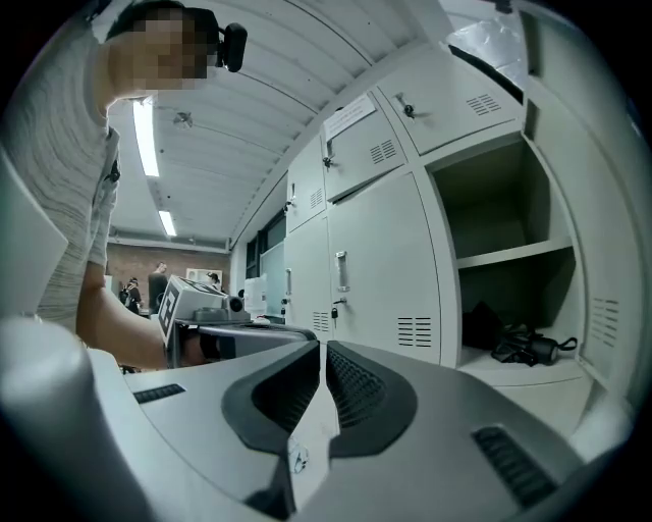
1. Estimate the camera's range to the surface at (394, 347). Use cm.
Looks like 29.8 cm.
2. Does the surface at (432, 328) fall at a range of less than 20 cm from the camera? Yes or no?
no
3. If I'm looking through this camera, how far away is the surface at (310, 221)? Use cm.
Somewhere near 54.1 cm.
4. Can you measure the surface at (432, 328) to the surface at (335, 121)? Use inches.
About 27.4 in, straight-line.
